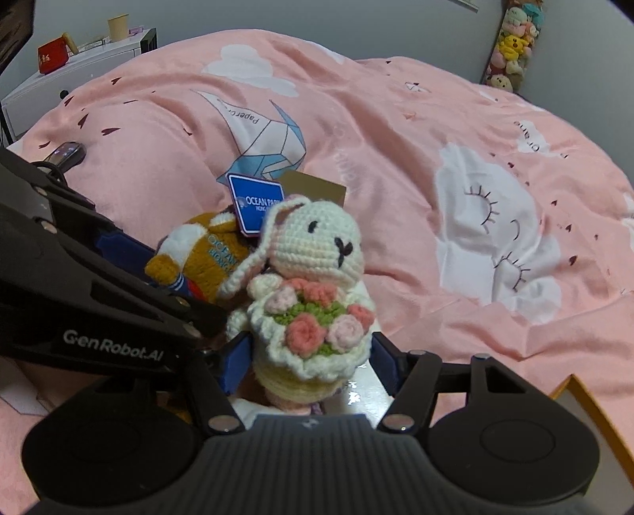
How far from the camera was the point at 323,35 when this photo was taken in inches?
40.24

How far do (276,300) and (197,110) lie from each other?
202 mm

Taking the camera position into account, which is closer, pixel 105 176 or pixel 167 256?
pixel 167 256

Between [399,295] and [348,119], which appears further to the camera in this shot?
[348,119]

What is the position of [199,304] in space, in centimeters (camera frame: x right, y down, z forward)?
(-5.2, 1.6, 13.1)

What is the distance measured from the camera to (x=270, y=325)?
5.09 inches

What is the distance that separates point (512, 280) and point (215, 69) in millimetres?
421

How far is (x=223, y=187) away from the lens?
0.809 ft

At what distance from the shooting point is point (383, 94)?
410 millimetres

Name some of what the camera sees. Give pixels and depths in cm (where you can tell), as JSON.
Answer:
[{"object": "white cabinet", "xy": [79, 67]}, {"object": "plush animal", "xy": [206, 253], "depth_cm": 14.8}, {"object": "cream crochet rabbit", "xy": [317, 246], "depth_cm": 14.9}]

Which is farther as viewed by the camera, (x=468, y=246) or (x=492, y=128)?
(x=492, y=128)

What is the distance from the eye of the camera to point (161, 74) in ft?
0.82

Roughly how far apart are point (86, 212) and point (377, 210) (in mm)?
243

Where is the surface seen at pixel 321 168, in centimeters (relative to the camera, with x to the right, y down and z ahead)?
(1.1, -10.9, 31.1)

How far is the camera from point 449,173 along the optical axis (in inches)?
11.46

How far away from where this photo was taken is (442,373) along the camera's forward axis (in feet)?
0.28

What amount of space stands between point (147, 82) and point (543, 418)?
0.39m

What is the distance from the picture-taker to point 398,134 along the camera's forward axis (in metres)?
0.31
